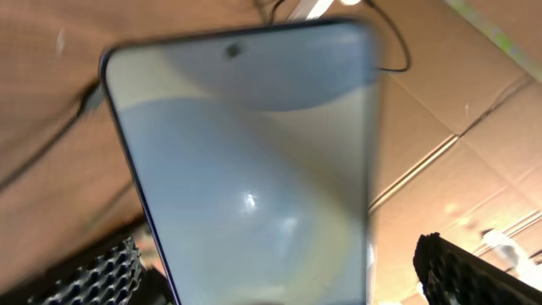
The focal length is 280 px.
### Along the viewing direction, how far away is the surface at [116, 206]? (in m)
about 0.41 m

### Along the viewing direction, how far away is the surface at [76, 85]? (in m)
about 0.19 m

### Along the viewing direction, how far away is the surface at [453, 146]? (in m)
about 0.77 m

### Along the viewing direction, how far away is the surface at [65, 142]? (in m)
about 0.22 m

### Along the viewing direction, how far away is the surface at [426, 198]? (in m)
about 0.83 m

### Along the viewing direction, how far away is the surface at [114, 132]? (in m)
about 0.27 m

